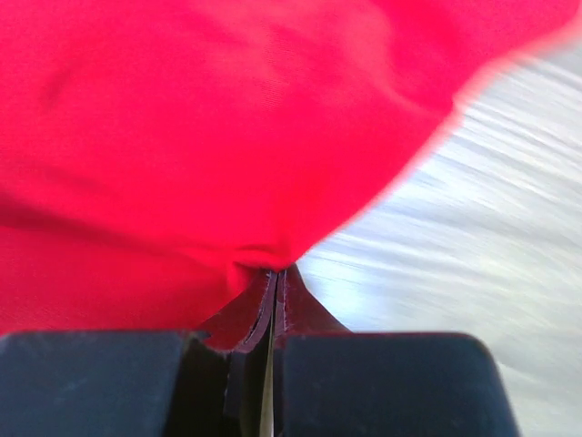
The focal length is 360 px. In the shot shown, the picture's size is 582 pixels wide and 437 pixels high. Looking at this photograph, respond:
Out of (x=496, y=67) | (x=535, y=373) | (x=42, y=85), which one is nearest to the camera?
(x=42, y=85)

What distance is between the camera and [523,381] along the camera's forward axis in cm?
18.8

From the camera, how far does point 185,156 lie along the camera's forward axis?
134mm

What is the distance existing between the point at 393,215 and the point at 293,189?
0.154 ft

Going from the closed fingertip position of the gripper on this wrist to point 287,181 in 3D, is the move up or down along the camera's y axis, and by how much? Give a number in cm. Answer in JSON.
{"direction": "up", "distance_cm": 3.4}

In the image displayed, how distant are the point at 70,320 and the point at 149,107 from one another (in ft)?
0.298

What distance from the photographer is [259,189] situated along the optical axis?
13.8 cm

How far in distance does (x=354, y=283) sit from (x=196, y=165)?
0.272 ft

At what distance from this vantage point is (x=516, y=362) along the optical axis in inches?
7.27

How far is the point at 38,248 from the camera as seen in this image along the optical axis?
0.136m

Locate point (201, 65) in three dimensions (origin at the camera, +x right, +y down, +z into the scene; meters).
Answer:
(-0.033, -0.057, 0.130)

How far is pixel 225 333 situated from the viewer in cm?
7.5

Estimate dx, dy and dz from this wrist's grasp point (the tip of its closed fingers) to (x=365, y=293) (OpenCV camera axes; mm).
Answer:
(37, 13, 11)

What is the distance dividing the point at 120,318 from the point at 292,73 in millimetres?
119

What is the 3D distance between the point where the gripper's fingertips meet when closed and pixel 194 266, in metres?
0.035

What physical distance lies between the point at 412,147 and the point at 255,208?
68mm

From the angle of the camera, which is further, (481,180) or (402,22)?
(481,180)

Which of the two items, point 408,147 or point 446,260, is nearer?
point 408,147

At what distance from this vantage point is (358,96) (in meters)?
0.137

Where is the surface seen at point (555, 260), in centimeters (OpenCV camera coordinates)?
(12.9, 1.9, 17.5)

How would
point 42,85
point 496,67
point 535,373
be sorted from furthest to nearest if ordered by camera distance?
point 535,373 → point 496,67 → point 42,85

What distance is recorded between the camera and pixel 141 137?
0.132m

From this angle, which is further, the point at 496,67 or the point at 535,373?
the point at 535,373

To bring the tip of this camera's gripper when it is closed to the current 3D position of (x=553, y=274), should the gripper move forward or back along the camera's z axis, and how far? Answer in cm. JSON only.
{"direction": "forward", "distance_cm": 2.8}

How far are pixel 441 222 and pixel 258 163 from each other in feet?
0.280

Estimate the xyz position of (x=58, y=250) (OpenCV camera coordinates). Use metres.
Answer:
(-0.090, 0.011, 0.137)

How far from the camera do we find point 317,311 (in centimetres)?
9.0
